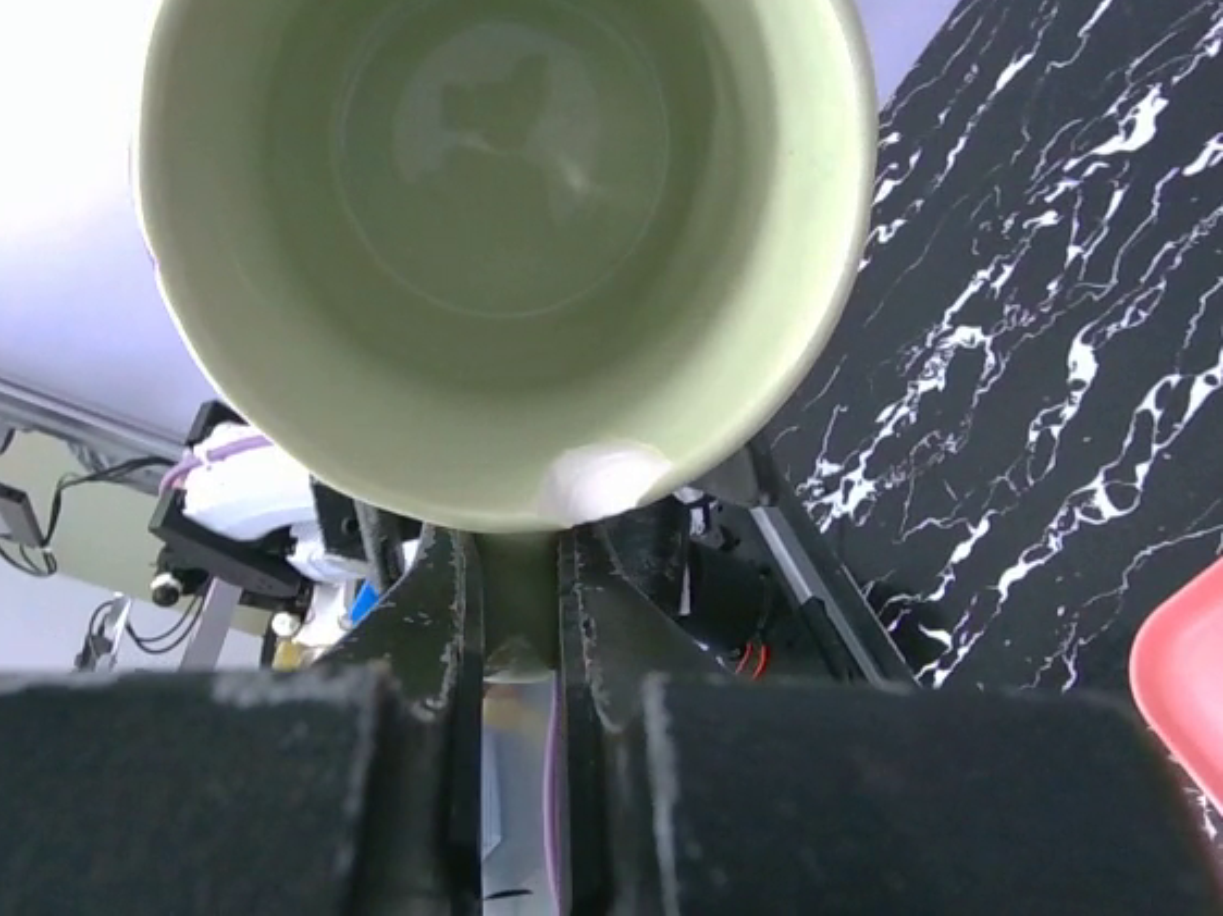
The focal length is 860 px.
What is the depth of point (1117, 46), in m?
0.488
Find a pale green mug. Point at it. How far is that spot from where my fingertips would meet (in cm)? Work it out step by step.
Where the fingertips would meet: pixel (525, 514), depth: about 14.9 cm
Pale green mug: pixel (505, 153), depth: about 14.3 cm
Ahead = object depth - fingertip depth = 14.3 - 14.9 = -0.6 cm
Right of the fingertips: about -0.3 cm
Down from the fingertips: about -6.1 cm
Distance = sqrt(ahead^2 + right^2 + down^2) = sqrt((-0.6)^2 + (-0.3)^2 + (-6.1)^2) = 6.1 cm
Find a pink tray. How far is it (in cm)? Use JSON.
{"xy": [1176, 653], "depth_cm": 33.8}
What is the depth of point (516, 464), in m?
0.123
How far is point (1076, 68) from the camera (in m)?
0.510
